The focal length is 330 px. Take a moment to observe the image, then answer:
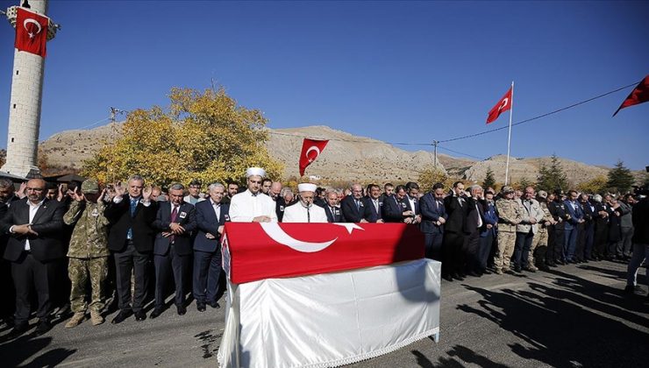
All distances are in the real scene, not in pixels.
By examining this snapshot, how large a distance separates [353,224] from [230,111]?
2256 centimetres

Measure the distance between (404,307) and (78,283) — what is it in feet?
15.2

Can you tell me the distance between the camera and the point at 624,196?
11.8 meters

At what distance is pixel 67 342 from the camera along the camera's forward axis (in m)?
4.20

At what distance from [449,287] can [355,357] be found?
13.4 feet

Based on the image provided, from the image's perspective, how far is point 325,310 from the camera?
3324mm

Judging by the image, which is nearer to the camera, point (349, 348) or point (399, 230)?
point (349, 348)

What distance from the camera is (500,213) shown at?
8.42m

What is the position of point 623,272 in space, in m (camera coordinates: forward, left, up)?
(9.04, -8.13, -2.40)

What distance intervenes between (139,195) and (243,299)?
3.20 meters

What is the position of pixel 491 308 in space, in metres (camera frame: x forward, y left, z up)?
(5.57, -2.80, -2.09)

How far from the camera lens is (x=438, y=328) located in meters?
4.25

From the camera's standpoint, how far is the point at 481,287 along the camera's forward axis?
6883 mm

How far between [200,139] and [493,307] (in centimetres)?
2110

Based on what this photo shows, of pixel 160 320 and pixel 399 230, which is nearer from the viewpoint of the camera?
pixel 399 230

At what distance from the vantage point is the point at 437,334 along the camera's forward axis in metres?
4.23

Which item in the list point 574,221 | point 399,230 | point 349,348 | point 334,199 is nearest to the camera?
point 349,348

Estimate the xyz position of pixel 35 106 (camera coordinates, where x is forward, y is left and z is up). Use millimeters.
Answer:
(25328, 22036, 5919)

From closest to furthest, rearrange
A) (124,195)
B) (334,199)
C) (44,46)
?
(124,195) < (334,199) < (44,46)

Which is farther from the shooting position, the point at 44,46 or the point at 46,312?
the point at 44,46

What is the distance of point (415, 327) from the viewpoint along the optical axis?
4031 millimetres

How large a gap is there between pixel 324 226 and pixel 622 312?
5.74m

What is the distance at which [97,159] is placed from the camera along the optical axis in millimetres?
32906
